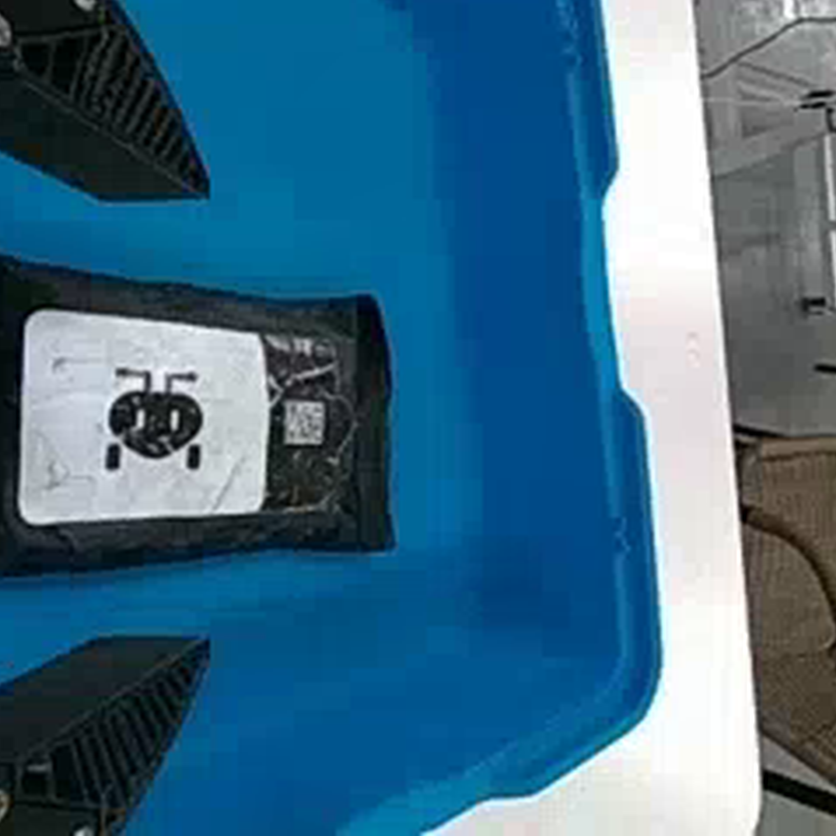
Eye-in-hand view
Query: Tell me if the white label at pixel (x=145, y=445) is wider than 3.8 centimetres.
[A] Yes [B] No
Result: A
Query: Could you estimate how far the white label at pixel (x=145, y=445) is from the camera?
[A] 39.7 centimetres [B] 20.5 centimetres
Result: B
